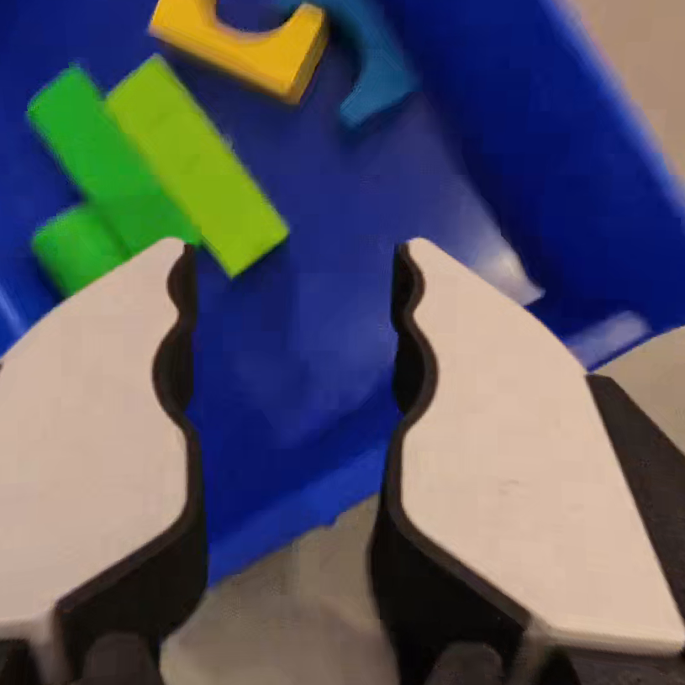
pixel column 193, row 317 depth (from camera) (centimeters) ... 11.8
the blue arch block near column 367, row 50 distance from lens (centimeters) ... 24.4
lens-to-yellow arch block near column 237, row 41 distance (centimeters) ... 24.4
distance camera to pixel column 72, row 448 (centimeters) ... 7.9
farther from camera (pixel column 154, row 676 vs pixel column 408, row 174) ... pixel column 408, row 174
